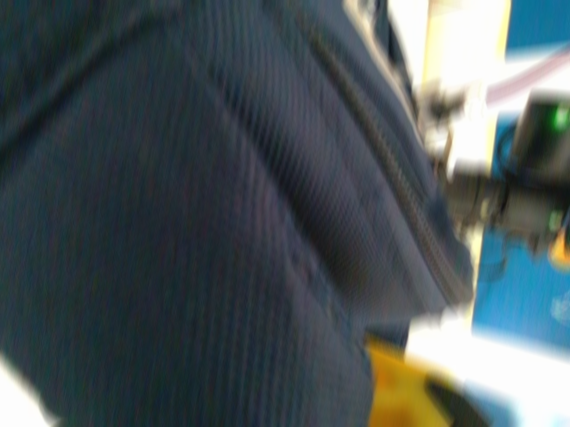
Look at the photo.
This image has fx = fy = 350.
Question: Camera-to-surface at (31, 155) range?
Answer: 5.7 centimeters.

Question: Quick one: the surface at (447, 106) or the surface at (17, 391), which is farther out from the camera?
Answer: The surface at (447, 106).

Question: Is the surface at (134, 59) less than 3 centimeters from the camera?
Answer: No.

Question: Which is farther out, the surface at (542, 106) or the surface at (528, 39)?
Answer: The surface at (528, 39).

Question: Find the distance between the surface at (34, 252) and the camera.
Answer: 5.7 centimeters.

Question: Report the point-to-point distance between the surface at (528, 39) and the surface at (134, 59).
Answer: 75.1 centimeters.

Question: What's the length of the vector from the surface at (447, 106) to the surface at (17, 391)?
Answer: 35.9 centimeters.

